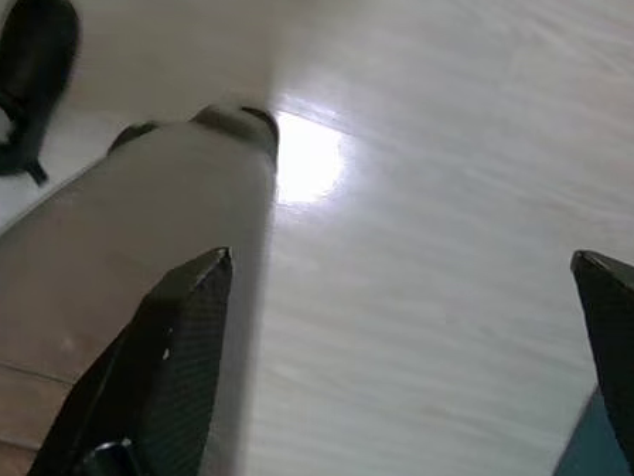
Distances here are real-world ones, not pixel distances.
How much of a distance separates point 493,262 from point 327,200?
0.191 metres

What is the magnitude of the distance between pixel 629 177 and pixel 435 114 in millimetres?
227

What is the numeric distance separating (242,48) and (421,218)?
9.75 inches

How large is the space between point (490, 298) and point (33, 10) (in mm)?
532

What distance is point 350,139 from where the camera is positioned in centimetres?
57.2

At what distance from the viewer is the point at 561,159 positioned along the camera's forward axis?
1.923 ft

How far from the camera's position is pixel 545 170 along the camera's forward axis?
588mm

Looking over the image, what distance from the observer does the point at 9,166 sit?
54.7 centimetres

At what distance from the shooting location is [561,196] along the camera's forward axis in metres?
0.595

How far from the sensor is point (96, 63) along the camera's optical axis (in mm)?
547

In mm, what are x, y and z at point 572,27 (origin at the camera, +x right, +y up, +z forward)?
(264, 217, 558)

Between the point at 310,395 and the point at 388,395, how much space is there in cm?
8.6

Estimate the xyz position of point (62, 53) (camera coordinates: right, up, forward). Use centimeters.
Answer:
(-23.6, 17.2, 53.6)

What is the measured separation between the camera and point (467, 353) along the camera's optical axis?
24.92 inches

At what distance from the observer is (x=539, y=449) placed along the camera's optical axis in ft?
2.187

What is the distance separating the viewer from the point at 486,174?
1.924 feet

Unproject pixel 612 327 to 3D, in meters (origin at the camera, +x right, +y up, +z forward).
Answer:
(0.050, -0.015, 0.096)

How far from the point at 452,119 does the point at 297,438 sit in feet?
1.259
